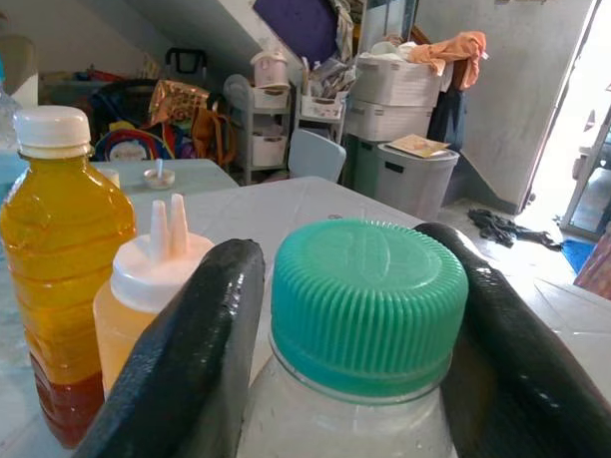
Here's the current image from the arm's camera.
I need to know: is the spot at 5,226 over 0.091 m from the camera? yes
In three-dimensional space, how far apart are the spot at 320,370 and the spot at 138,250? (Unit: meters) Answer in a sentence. As the crow flies, the spot at 320,370 to the spot at 138,250 is 0.110 m.
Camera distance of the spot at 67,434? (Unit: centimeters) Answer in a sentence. The camera is separated from the spot at 67,434 by 23.1 cm.
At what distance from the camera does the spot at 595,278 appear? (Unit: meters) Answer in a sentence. In this image, the depth of the spot at 595,278 is roughly 1.104 m.
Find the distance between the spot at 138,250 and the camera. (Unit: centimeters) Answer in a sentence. In this image, the depth of the spot at 138,250 is roughly 15.1 cm.
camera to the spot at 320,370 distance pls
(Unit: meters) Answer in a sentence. The spot at 320,370 is at a depth of 0.064 m.
